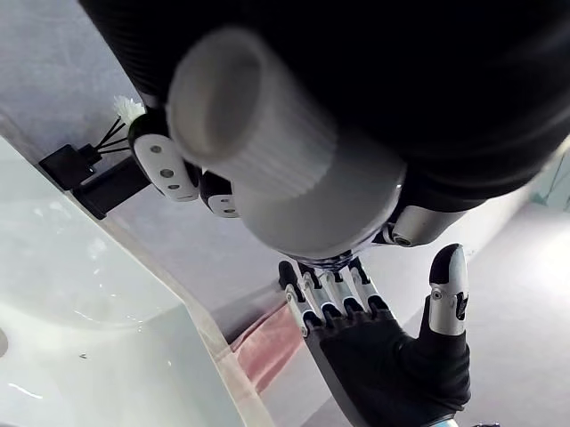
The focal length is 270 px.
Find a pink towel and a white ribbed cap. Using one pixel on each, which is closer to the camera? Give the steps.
Pink towel: pixel (268, 344), depth ≈ 72.5 cm
White ribbed cap: pixel (244, 122), depth ≈ 5.8 cm
Depths: 5.8 < 72.5
Closer: white ribbed cap
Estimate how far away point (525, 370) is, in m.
0.998
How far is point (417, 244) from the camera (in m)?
0.103
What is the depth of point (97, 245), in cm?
32.9
